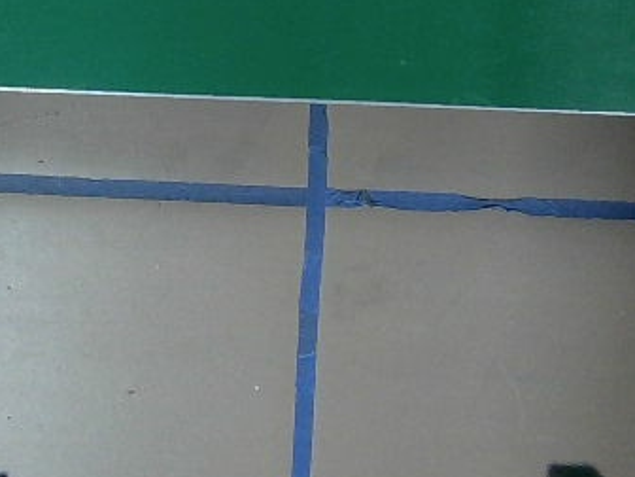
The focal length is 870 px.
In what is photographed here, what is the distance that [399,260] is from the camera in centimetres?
47.7

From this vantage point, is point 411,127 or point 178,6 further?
point 411,127

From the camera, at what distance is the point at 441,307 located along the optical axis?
0.483 metres

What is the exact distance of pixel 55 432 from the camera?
18.66 inches

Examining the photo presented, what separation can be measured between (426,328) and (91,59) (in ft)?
0.752

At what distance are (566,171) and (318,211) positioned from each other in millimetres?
132

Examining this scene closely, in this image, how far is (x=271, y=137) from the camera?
1.513ft

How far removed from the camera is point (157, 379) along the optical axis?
47.5 cm

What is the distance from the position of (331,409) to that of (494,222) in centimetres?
13.3

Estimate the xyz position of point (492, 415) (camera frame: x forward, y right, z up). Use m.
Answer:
(0.494, 0.093, -0.094)

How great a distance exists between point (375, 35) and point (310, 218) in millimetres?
119

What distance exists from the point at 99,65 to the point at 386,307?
0.203 metres

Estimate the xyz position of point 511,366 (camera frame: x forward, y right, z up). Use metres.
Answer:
(0.491, 0.102, -0.068)

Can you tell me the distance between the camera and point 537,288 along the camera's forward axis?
0.486 metres

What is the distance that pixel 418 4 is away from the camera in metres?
0.385

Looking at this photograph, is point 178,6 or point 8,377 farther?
point 8,377

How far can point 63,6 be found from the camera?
370 mm

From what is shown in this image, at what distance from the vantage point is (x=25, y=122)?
0.448 meters

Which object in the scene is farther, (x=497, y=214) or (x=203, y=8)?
(x=497, y=214)

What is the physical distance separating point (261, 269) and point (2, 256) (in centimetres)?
14.0

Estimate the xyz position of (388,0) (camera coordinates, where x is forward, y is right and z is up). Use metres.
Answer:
(0.384, 0.031, 0.104)
